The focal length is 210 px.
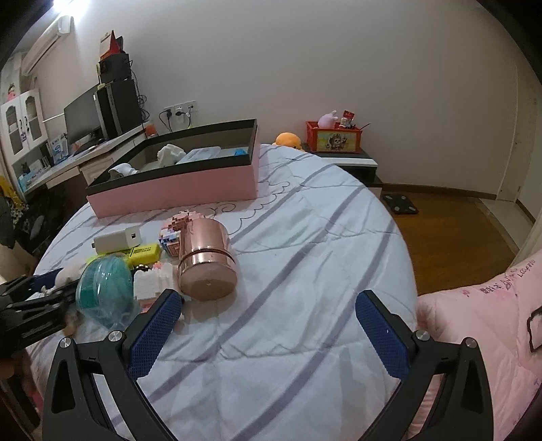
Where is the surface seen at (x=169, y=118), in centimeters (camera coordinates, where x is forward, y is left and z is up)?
(118.0, 67.5, 78.6)

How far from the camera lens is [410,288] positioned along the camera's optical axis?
0.463 feet

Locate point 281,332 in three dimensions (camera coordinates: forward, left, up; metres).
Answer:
(0.127, -0.010, -0.066)

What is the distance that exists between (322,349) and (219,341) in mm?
68

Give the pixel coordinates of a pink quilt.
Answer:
[480,322]

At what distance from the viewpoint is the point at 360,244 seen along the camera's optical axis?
180mm

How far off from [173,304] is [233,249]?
97 millimetres

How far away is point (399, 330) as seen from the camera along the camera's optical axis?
2.66 inches

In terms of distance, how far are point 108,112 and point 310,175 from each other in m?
1.301

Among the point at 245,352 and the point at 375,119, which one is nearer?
the point at 245,352

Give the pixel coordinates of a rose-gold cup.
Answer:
(206, 261)

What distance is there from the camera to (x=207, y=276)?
13.9cm

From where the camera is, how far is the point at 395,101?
1.071 meters

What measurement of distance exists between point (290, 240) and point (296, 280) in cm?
4.7

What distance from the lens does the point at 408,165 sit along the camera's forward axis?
54.98 inches

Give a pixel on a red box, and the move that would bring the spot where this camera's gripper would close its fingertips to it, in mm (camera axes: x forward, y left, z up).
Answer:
[335, 139], offset (981, -409, 591)

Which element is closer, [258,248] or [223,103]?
[258,248]

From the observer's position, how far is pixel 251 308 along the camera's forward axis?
144mm

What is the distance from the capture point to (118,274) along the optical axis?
132 mm

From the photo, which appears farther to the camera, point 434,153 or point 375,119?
point 434,153
